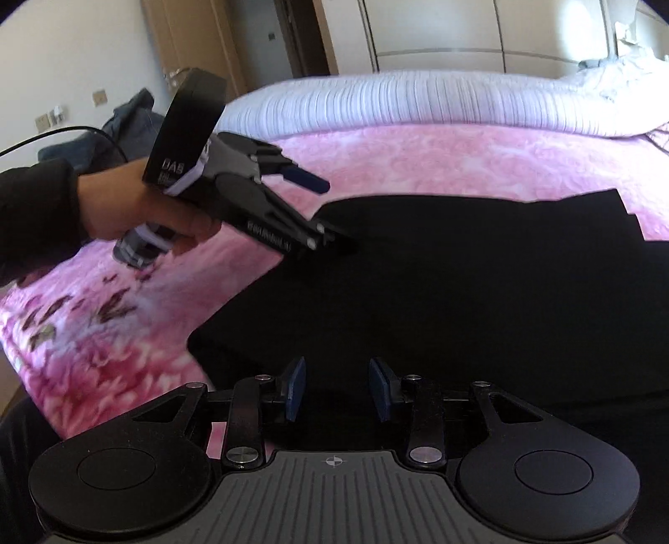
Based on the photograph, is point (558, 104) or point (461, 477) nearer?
point (461, 477)

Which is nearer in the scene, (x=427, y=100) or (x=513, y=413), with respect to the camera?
(x=513, y=413)

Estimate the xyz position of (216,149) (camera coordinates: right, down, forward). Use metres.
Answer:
(-0.088, -0.112, 0.214)

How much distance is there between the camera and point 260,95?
777 mm

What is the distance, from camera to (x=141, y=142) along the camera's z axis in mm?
527

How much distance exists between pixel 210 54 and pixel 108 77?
2.656 feet

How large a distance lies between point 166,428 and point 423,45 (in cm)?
232.3

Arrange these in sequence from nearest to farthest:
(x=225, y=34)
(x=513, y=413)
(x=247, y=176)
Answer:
(x=513, y=413) < (x=247, y=176) < (x=225, y=34)

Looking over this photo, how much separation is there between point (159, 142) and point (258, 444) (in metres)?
0.185

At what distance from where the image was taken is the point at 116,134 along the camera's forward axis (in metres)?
0.481

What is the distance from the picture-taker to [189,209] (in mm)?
204

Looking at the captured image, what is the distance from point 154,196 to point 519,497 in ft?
0.788

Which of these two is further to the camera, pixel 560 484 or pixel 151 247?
pixel 151 247

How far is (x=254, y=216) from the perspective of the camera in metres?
0.209

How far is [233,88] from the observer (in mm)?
1882

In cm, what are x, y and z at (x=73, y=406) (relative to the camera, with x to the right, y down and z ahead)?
(-20.7, 9.2, 17.7)

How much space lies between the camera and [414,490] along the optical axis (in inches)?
1.83

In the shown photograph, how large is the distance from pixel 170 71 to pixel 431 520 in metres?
2.204

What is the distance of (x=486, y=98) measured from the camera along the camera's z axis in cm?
54.1

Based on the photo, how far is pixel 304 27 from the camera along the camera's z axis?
7.254 ft

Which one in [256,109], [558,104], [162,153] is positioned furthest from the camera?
[256,109]

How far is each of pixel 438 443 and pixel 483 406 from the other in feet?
0.071

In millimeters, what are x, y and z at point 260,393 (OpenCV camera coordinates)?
(-21, 30, 88)
